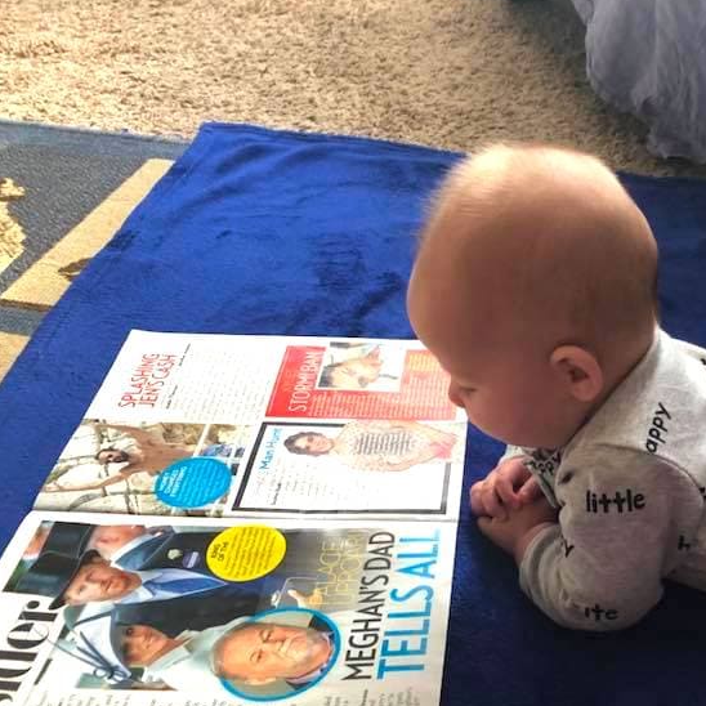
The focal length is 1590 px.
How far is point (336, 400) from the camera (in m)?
1.075
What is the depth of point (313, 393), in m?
1.082
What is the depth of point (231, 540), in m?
0.971
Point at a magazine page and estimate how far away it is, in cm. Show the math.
Location: (266, 432)
Edges: (68, 439), (463, 428)
Apparent size = √((463 - 68)² + (439 - 428)²) = 395 px
True size ≈ 26.0 cm
Depth = focal length × true size / apparent size = 1590 × 26.0 / 395 = 104.7 cm
